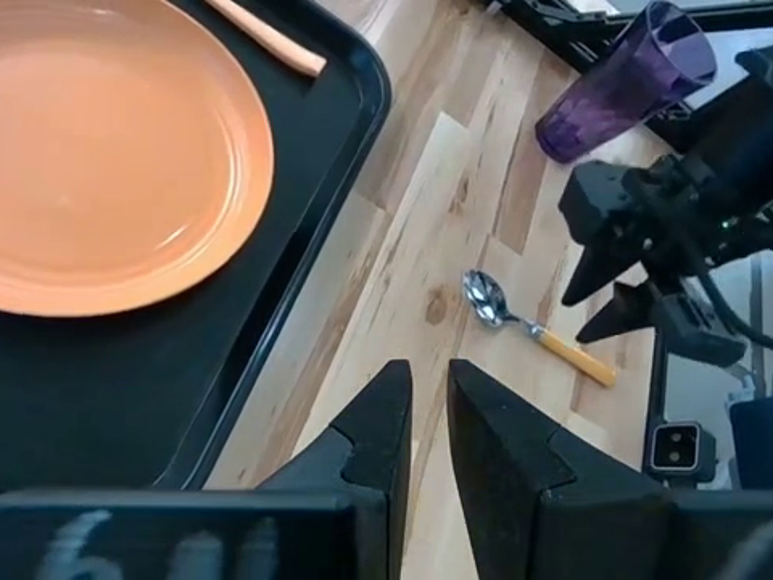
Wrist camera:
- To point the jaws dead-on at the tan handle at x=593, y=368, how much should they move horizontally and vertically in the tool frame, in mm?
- The in-plane displacement from the gripper axis to the tan handle at x=593, y=368 amounts to 185 mm right and 179 mm down.
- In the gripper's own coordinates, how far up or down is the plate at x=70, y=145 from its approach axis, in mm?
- The gripper's vertical error to the plate at x=70, y=145, expressed in its own frame, is 31 mm up.
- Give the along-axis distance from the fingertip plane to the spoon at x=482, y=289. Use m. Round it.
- 0.34 m more.
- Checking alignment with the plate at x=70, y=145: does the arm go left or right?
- left
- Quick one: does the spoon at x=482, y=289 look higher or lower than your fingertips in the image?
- In the image, the spoon at x=482, y=289 appears higher than the fingertips.
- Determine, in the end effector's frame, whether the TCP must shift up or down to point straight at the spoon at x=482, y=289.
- For pointing at the spoon at x=482, y=289, the required vertical shift in the end effector's frame is down.
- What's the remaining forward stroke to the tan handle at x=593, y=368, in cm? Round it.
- It's 34 cm.
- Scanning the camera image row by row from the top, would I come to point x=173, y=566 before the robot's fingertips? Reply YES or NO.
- NO.
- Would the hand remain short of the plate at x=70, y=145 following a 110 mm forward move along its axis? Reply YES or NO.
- YES
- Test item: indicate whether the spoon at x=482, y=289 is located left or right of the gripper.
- Right, as far as I can tell.
